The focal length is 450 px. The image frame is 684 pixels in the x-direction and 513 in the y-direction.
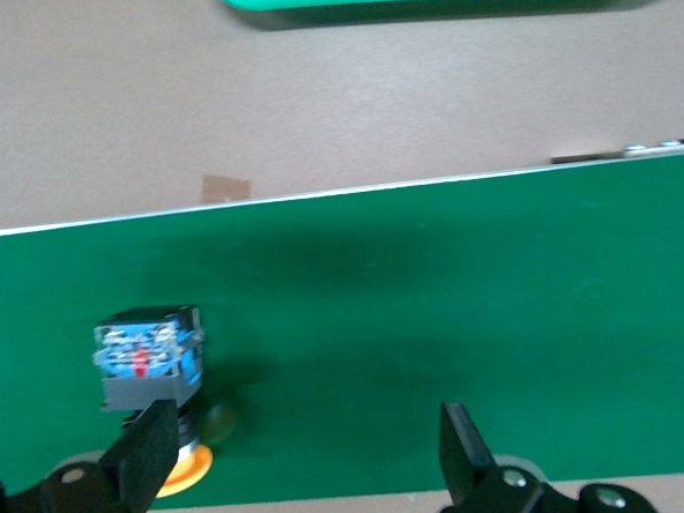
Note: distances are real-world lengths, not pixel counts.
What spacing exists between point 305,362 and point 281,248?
54 millimetres

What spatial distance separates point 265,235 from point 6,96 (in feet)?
0.648

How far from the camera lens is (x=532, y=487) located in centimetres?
10.2

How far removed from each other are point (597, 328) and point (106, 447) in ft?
0.786

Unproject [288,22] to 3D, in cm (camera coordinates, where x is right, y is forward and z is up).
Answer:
(-3.0, 24.5, 13.0)

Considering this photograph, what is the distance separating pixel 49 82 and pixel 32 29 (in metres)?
0.030

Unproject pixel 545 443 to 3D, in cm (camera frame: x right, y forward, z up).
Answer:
(9.5, 20.8, -8.7)

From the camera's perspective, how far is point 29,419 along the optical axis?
0.220 metres

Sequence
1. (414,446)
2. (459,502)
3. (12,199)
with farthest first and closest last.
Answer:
(12,199) > (414,446) > (459,502)

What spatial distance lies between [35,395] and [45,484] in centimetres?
14.1

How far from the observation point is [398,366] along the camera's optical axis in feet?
0.673

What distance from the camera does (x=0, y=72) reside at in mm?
260

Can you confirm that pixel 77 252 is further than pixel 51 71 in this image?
No

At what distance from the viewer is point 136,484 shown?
0.396ft

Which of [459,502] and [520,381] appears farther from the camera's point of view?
[520,381]

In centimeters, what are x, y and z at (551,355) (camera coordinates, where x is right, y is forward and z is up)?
(9.4, 20.1, -4.5)

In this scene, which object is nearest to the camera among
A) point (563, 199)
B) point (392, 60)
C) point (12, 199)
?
point (563, 199)

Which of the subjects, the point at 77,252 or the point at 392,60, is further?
the point at 392,60

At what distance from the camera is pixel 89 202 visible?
27.2 centimetres

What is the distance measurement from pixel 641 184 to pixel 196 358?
207 mm

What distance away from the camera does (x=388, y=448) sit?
21.3 cm

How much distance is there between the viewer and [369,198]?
191 mm

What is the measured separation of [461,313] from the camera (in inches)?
7.84
